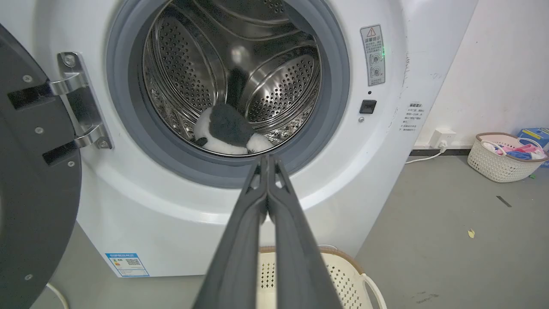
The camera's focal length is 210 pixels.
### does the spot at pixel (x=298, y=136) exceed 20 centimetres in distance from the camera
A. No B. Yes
B. Yes

